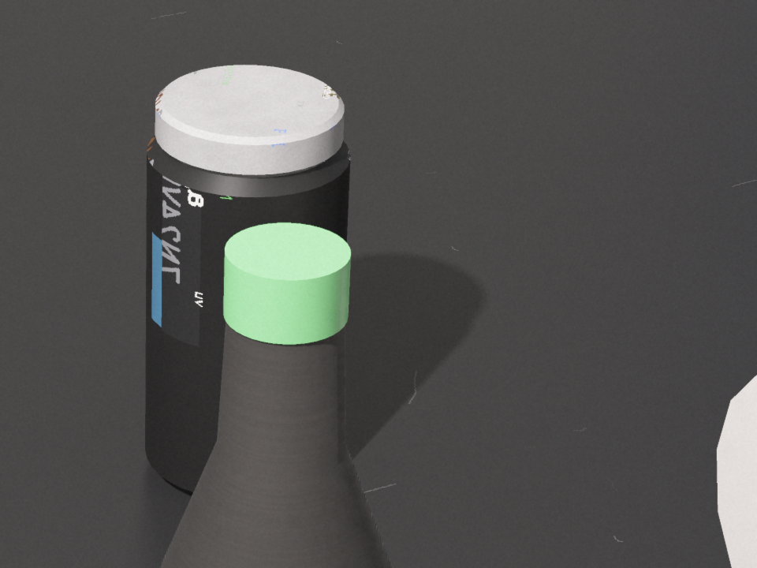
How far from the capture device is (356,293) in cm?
111.8

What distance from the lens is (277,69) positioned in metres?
0.954

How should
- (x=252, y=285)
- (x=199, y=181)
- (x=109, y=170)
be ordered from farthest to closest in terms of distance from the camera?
1. (x=109, y=170)
2. (x=199, y=181)
3. (x=252, y=285)

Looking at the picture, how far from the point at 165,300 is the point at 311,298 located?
0.313m

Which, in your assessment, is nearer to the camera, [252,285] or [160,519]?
[252,285]

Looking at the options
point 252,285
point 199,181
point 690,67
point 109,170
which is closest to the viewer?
point 252,285

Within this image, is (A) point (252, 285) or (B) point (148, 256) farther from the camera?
(B) point (148, 256)

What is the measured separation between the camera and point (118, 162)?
122.0cm

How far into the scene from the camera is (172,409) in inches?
37.63

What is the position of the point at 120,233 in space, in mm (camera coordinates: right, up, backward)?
(-111, 22, -1157)

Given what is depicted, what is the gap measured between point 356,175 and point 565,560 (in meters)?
0.317

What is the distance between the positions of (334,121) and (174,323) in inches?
3.60

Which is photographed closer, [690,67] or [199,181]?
[199,181]

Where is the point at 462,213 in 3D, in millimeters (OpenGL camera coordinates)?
(37, 31, -1189)

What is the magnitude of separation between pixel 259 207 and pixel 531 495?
160 millimetres

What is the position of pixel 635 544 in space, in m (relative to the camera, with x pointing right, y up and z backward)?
(0.091, -0.093, -0.959)

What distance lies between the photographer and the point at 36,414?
102.0cm

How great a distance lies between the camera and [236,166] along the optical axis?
2.968ft

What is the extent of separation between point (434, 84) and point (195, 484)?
39.9 cm

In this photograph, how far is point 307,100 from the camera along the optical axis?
0.930 meters

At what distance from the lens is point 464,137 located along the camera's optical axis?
4.135 feet

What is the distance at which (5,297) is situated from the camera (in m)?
1.102

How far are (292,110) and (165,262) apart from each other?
0.069 m
